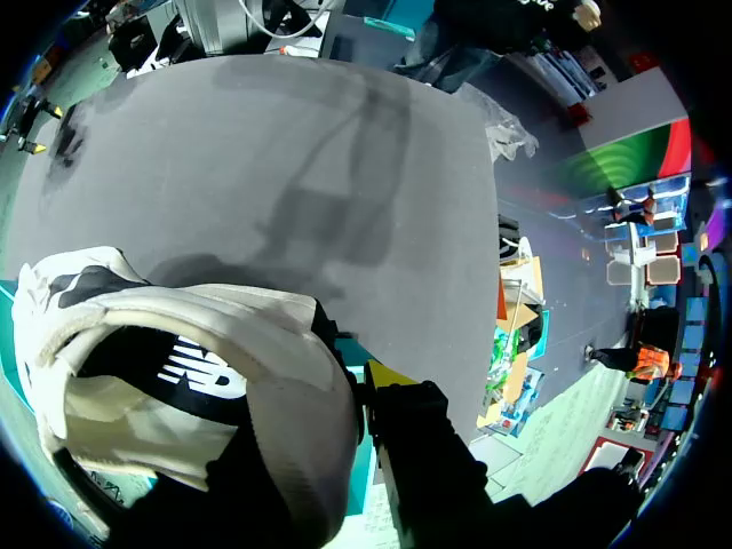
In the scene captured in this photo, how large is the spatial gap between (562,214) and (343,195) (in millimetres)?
2521

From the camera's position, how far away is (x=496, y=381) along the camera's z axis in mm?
967

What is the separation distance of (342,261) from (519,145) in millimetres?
2211

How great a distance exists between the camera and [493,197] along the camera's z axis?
19.73 inches

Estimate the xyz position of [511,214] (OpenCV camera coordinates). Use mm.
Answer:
(1132, -438, 1478)

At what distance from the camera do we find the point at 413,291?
43.1cm

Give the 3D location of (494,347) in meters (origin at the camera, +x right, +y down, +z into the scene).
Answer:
(0.602, 0.320, 0.907)

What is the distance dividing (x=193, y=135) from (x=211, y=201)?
0.524 ft

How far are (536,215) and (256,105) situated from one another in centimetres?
210.5

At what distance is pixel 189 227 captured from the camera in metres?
0.331

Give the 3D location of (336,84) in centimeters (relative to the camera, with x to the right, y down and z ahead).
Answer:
(-4.5, -41.3, 40.6)

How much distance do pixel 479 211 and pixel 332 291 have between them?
0.371m

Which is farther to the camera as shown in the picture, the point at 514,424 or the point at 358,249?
the point at 514,424

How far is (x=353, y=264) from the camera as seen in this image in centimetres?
40.3

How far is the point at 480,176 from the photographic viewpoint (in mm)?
492

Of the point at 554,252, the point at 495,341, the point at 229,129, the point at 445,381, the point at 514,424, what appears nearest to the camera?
the point at 229,129

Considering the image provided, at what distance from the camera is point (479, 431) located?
1.119 metres

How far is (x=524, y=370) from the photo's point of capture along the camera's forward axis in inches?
46.94

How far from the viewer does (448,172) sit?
46.5cm

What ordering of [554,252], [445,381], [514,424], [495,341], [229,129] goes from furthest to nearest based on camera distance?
[554,252], [514,424], [495,341], [445,381], [229,129]

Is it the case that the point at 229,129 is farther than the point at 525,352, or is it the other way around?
the point at 525,352

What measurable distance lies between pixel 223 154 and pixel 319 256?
0.853ft
